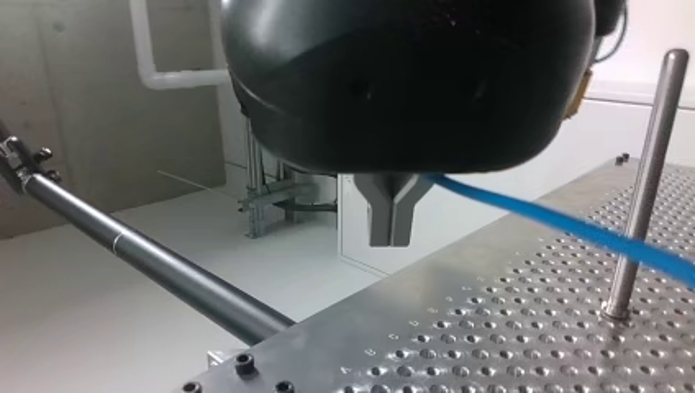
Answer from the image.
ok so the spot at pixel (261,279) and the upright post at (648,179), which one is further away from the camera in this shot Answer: The spot at pixel (261,279) is further away.
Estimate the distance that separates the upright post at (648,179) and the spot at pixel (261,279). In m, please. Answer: My estimate is 1.54 m.
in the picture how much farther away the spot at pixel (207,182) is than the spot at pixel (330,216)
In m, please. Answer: Close to 0.41 m.
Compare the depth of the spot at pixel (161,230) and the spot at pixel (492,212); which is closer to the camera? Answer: The spot at pixel (492,212) is nearer.
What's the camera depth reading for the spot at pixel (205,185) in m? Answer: Depth: 2.59 m.
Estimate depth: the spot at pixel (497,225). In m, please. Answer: Its depth is about 0.45 m.
